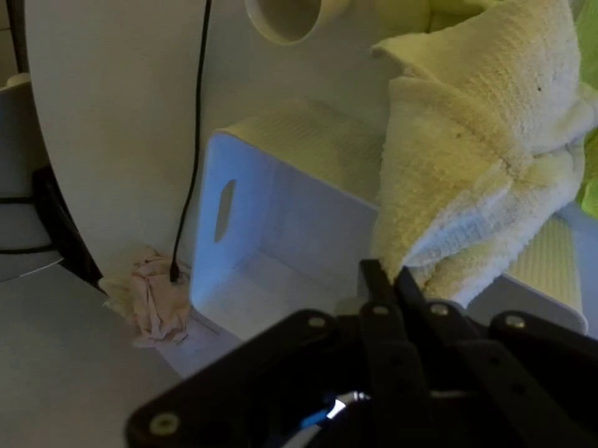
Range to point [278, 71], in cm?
Roughly 57.2 centimetres.
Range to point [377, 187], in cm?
Roughly 42.4 centimetres.
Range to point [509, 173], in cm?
Roughly 16.7 centimetres.
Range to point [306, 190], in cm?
Roughly 63.6 centimetres.
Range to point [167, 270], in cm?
Roughly 87.8 centimetres.
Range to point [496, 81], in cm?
Roughly 16.9 centimetres.
